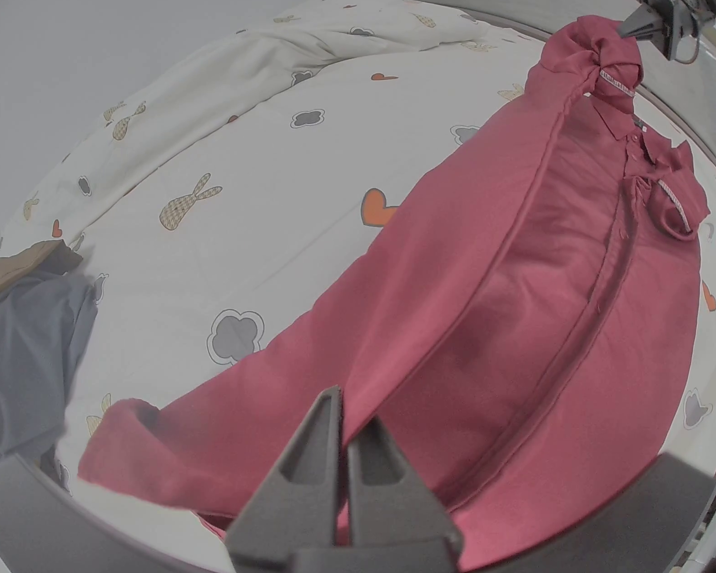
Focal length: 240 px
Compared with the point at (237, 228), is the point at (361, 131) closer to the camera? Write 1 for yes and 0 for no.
0
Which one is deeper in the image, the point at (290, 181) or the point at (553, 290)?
the point at (290, 181)
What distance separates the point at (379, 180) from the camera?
19.2cm
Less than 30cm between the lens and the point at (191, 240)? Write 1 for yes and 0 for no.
1
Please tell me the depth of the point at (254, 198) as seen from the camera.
20.3cm
